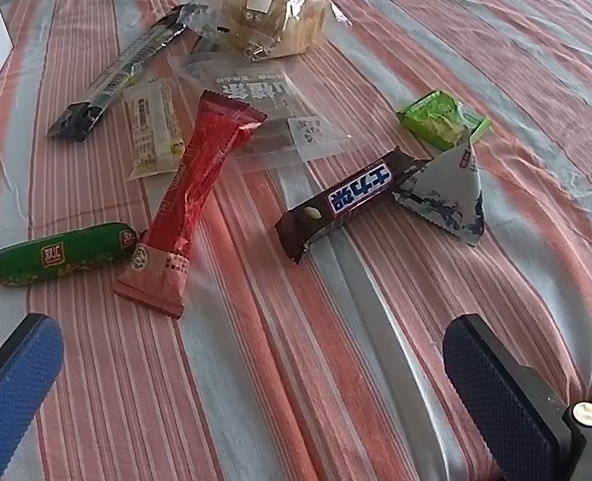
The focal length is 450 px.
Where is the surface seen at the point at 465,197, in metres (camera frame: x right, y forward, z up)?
(0.100, 0.252, 0.023)

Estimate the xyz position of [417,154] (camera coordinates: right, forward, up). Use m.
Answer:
(0.086, 0.306, 0.058)

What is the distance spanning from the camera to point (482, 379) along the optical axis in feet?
0.316

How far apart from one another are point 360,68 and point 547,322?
0.261 m

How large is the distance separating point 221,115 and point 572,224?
244 mm

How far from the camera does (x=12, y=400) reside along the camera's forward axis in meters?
0.077

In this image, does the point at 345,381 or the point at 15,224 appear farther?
the point at 15,224

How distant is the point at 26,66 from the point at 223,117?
0.979ft

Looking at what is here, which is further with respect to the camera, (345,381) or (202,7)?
(202,7)

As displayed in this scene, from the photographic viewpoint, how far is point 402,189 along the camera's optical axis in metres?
0.272

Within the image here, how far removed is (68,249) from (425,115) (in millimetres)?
260

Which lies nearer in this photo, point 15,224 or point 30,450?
point 30,450

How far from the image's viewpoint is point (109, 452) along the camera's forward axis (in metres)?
0.185

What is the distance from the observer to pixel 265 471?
0.185 m

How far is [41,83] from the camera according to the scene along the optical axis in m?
0.370

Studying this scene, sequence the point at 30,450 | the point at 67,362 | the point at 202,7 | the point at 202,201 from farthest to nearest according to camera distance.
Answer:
the point at 202,7 → the point at 202,201 → the point at 67,362 → the point at 30,450

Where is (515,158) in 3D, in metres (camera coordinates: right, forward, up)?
(0.164, 0.304, 0.056)

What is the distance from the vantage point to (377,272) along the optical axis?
24.9 centimetres

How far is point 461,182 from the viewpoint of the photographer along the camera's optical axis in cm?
24.8

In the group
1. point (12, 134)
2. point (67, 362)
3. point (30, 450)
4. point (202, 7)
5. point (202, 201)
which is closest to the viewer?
point (30, 450)

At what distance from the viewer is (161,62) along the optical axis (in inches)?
14.86

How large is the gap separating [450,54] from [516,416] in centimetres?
39.1

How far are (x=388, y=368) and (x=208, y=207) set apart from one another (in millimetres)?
143
